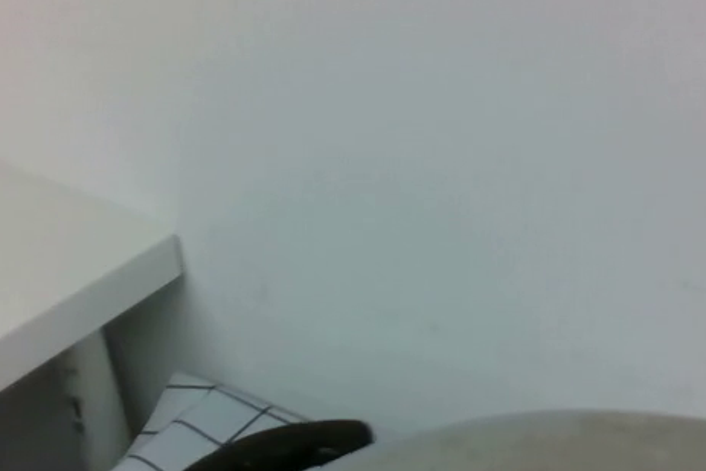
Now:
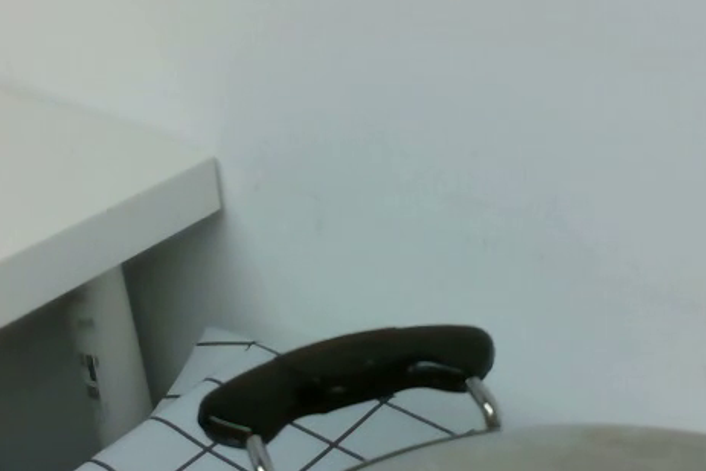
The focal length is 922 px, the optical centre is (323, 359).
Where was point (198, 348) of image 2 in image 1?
[168, 390]
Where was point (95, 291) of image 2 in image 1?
[77, 346]
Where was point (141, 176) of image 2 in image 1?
[115, 252]
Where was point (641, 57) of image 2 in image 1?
[496, 189]
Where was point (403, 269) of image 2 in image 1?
[332, 329]
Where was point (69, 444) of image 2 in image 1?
[57, 465]
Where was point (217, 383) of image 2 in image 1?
[183, 424]
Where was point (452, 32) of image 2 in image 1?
[359, 158]
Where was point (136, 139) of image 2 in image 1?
[110, 216]
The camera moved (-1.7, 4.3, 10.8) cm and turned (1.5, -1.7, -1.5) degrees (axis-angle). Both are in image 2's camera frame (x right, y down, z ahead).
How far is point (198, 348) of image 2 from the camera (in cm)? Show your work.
Same point in image 1: (168, 390)
Lens distortion: small
With the camera's turn undone = (168, 390) rotated by (-1.5, 1.7, 1.5) degrees = (195, 410)
Shift in y = 410 − 348 = 62 px
Pixels from centre = 410 − 359 = 51 px
Depth = (focal length × move down − pixels from centre × move ahead) ÷ shift = (922 × 4.3 − 51 × 10.8) ÷ 62 = (3964.6 − 550.8) ÷ 62 = 3413.8 ÷ 62 = 55.1 cm
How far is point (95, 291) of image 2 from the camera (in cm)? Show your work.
Same point in image 1: (77, 346)
Lens distortion: small
With the camera's turn undone = (77, 346) rotated by (-1.5, 1.7, 1.5) degrees = (106, 364)
Shift in y = 364 − 291 = 73 px
Pixels from centre = 364 − 359 = 5 px
Depth = (focal length × move down − pixels from centre × move ahead) ÷ shift = (922 × 4.3 − 5 × 10.8) ÷ 73 = (3964.6 − 54) ÷ 73 = 3910.6 ÷ 73 = 53.6 cm
